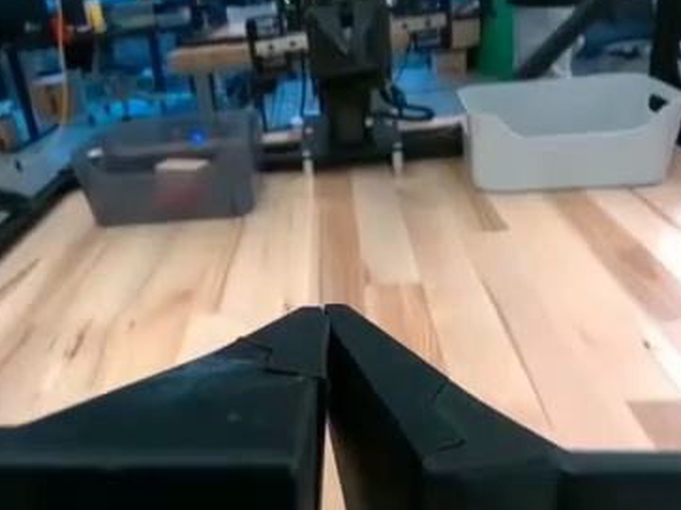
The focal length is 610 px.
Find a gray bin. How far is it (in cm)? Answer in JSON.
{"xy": [167, 167], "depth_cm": 62.7}
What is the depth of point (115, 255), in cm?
58.8
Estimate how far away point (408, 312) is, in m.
0.44
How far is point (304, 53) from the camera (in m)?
0.59
